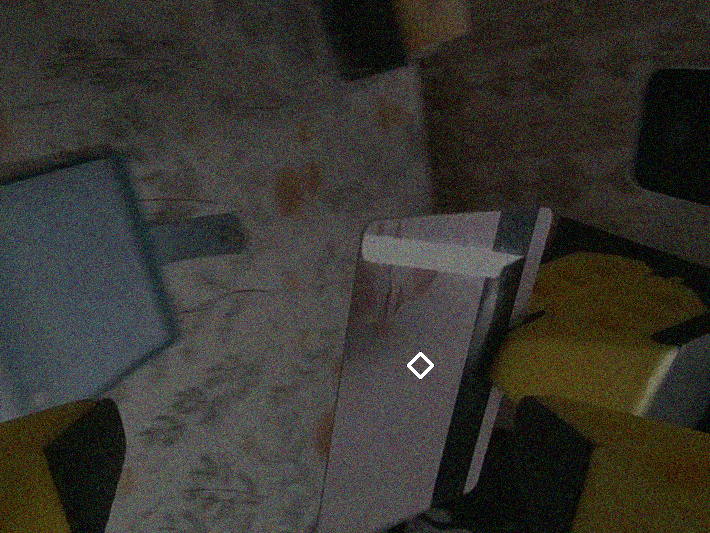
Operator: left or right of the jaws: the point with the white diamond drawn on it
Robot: Right, that's it.
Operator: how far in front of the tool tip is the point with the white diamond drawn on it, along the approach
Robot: 0.020 m more.
